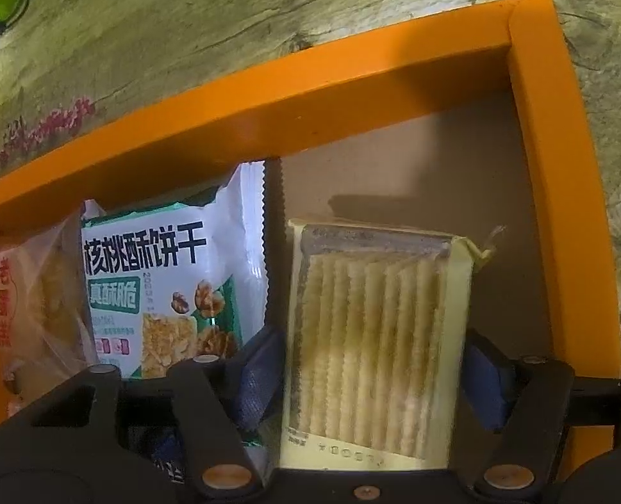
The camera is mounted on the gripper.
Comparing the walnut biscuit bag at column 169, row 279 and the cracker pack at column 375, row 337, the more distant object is the walnut biscuit bag.
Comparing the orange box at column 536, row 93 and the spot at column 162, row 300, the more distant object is the spot at column 162, row 300.
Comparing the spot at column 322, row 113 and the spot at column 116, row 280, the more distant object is the spot at column 116, row 280.
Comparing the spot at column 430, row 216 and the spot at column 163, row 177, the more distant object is the spot at column 163, row 177.
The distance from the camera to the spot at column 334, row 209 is 19.4 cm.
